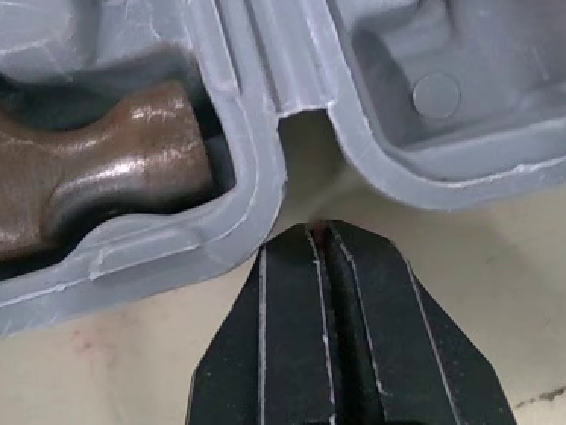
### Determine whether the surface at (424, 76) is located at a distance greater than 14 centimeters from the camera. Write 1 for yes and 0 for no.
0

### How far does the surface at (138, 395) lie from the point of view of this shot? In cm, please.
About 10.1 centimeters.

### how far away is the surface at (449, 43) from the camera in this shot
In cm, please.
About 9.4 centimeters.

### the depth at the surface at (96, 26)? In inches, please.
About 3.7 inches.

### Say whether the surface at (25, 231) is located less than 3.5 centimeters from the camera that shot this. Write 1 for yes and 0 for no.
0

